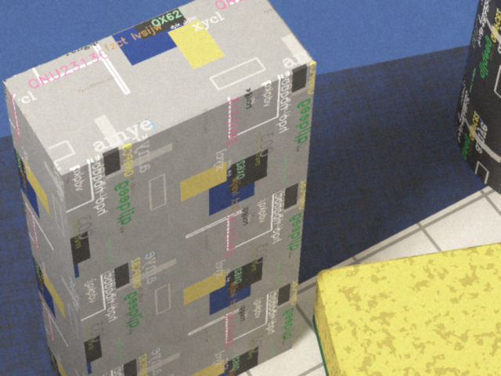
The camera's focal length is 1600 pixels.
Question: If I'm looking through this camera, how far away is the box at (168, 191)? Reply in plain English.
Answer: It's about 50 centimetres away.

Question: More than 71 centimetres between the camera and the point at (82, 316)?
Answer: Nope

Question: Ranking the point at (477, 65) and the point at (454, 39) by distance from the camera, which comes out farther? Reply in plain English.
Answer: The point at (454, 39) is further.

